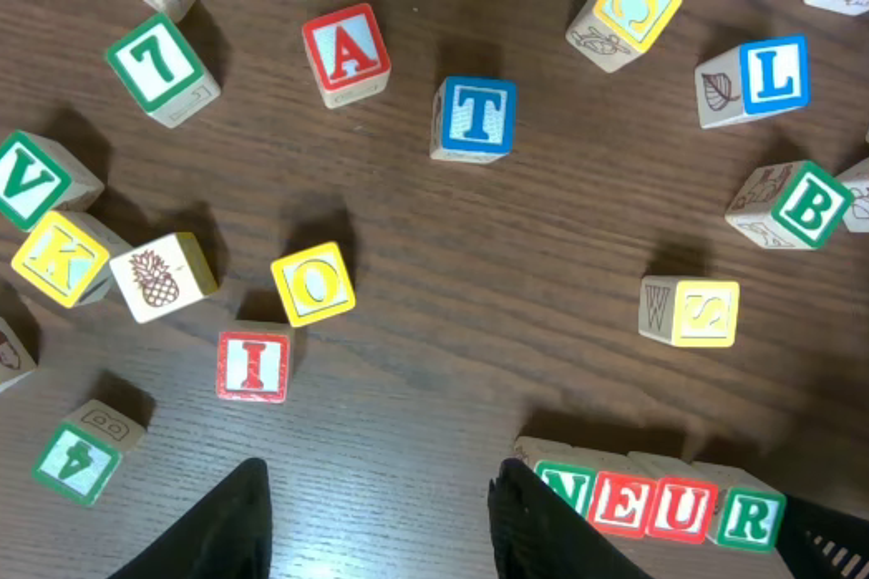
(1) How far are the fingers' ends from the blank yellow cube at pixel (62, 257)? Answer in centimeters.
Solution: 18.6 centimeters
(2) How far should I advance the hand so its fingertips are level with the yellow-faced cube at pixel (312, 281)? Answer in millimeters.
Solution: 138 millimeters
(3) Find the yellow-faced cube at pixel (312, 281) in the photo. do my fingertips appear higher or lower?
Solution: lower
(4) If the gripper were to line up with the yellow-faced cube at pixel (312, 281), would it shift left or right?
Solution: left
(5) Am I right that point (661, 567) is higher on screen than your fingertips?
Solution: no
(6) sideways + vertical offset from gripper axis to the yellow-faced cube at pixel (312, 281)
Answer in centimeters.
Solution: left: 2.7 centimeters / down: 2.1 centimeters
